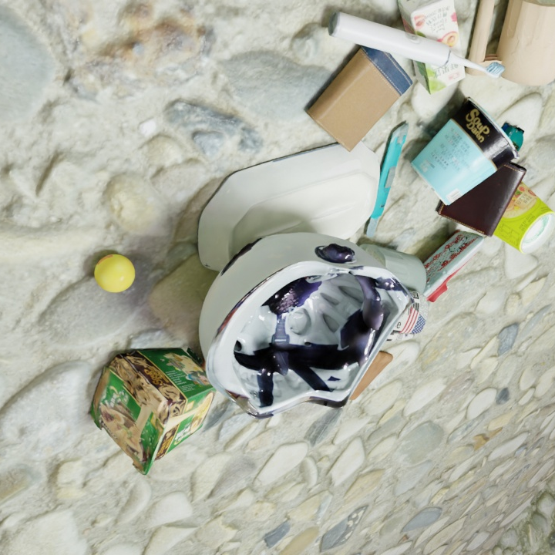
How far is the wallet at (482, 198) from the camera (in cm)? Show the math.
Opposite edges: (511, 161), (474, 231)
Real span: about 11.9 cm
Span in the image = sqrt((511 - 474)^2 + (231 - 161)^2) = 79 px
Focal length: about 710 px
Depth = focal length * real span / span in the image = 710 * 11.9 / 79 = 106.9 cm
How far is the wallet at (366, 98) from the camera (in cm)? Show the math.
Opposite edges: (394, 58), (326, 132)
Real span: about 11.7 cm
Span in the image = sqrt((394 - 326)^2 + (132 - 58)^2) = 100 px
Depth = focal length * real span / span in the image = 710 * 11.7 / 100 = 83.1 cm
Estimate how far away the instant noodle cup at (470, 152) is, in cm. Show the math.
Opposite edges: (429, 186), (496, 123)
Real span: about 12.5 cm
Span in the image = sqrt((496 - 429)^2 + (186 - 123)^2) = 92 px
Depth = focal length * real span / span in the image = 710 * 12.5 / 92 = 96.5 cm
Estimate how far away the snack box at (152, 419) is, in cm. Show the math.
Opposite edges: (107, 433), (196, 357)
Real span: about 14.6 cm
Span in the image = sqrt((196 - 107)^2 + (433 - 357)^2) = 117 px
Depth = focal length * real span / span in the image = 710 * 14.6 / 117 = 88.6 cm
